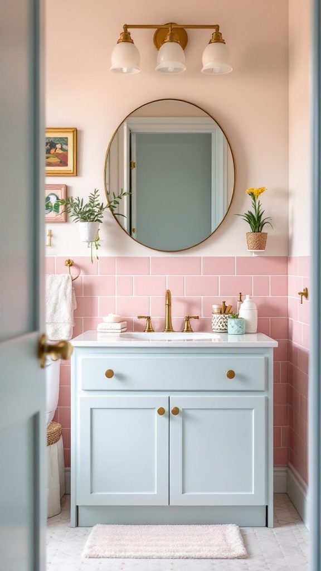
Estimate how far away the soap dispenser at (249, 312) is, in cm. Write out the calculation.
Edge pixels: (248, 295), (248, 333)
Physical size ≈ 20.2 cm
Size in pixels = 333 - 295 = 38 px
Focal length ≈ 570 px
Distance = focal length × physical size / size in pixels = 570 × 20.2 / 38 = 303.0 cm
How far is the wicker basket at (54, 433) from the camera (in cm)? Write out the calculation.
Edge pixels: (53, 421), (53, 444)
Physical size ≈ 11.8 cm
Size in pixels = 444 - 421 = 23 px
Distance = focal length × physical size / size in pixels = 570 × 11.8 / 23 = 292.4 cm
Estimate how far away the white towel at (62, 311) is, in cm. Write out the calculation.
Edge pixels: (61, 274), (61, 340)
Physical size ≈ 35.7 cm
Size in pixels = 340 - 274 = 66 px
Distance = focal length × physical size / size in pixels = 570 × 35.7 / 66 = 308.3 cm
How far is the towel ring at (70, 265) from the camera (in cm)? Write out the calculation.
Edge pixels: (67, 259), (77, 279)
Physical size ≈ 12.2 cm
Size in pixels = √((77 - 67)² + (279 - 259)²) = 22 px
Distance = focal length × physical size / size in pixels = 570 × 12.2 / 22 = 316.1 cm
